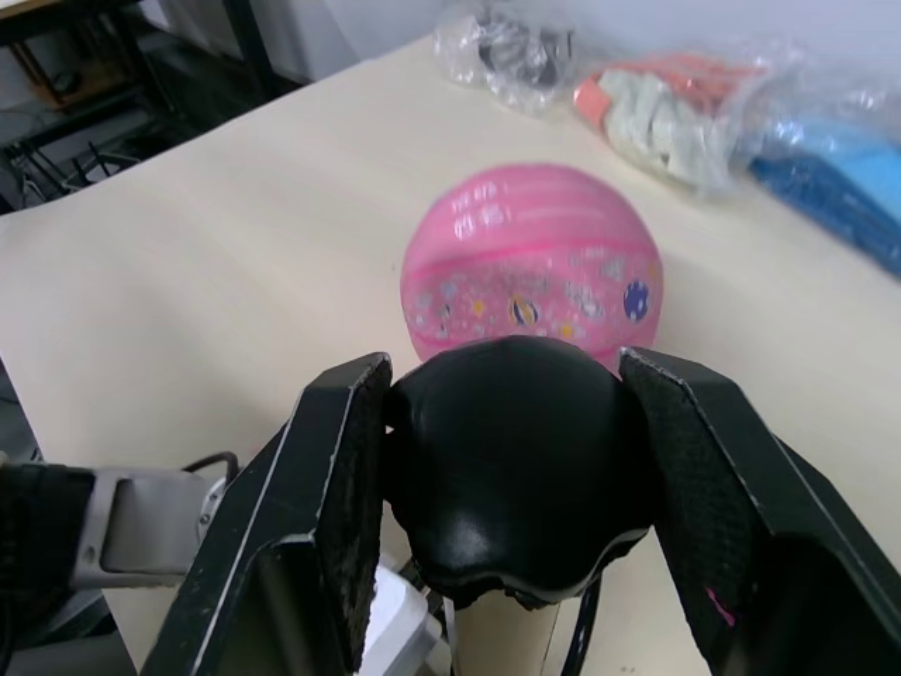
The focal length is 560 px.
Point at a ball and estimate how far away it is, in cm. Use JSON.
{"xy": [532, 249], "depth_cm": 30.5}
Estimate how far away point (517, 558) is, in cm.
6.8
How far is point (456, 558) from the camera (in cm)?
7.0
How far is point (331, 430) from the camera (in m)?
0.068
